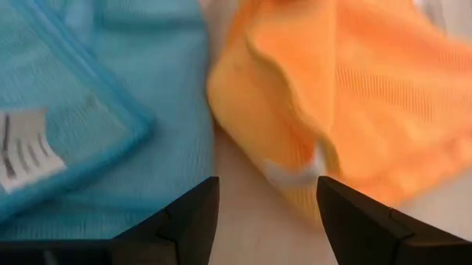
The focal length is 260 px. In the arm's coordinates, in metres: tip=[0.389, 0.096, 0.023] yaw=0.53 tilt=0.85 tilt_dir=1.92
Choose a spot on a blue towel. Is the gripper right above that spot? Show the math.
Blue towel: at (85, 102)
Where the gripper would land: (254, 205)
Offset right in the image ≈ -0.090 m
Offset up in the image ≈ 0.040 m
Image right, in the arm's axes = (cos(yaw), sin(yaw)) = (cos(0.53), sin(0.53)) = (0.863, 0.506)
Image up, in the arm's axes = (-sin(yaw), cos(yaw)) = (-0.506, 0.863)
Move = offset right * image right + offset up * image up = -0.090 * (0.863, 0.506) + 0.040 * (-0.506, 0.863) = (-0.098, -0.011) m
Target = tip + move = (0.389, 0.096) + (-0.098, -0.011) = (0.291, 0.085) m
Distance to move = sqrt((-0.098)^2 + (-0.011)^2) = 0.099 m
Lined up (within 0.02 m)? 0.099 >= 0.02, so no
